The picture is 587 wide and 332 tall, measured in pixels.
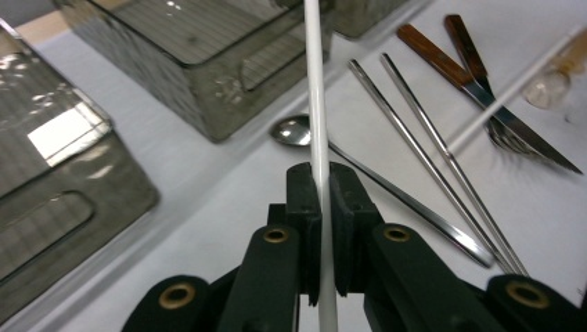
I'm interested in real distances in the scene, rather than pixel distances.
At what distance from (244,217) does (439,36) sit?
27.9 centimetres

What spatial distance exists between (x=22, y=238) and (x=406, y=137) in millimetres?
249

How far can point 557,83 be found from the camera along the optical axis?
26.2cm

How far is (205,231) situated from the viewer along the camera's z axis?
199 millimetres

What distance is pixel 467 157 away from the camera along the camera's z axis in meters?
0.230

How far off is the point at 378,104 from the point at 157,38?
24.2cm

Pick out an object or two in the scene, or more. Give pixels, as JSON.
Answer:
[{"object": "white chopstick", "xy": [313, 104]}]

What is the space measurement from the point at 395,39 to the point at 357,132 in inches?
5.45

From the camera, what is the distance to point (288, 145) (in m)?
0.238

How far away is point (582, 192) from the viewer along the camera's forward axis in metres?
0.210

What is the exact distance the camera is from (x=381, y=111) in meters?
0.258

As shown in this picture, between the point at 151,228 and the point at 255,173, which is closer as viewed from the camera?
the point at 151,228

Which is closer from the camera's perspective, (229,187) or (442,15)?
(229,187)

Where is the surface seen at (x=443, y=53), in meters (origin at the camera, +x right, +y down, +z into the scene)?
(0.144, -0.107, 0.283)

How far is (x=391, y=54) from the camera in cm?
30.0

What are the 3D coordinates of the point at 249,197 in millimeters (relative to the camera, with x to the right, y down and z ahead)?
(-30, 22, 213)

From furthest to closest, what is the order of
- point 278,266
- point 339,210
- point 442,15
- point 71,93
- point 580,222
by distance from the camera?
point 442,15
point 580,222
point 71,93
point 339,210
point 278,266

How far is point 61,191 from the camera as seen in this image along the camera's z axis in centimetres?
14.6
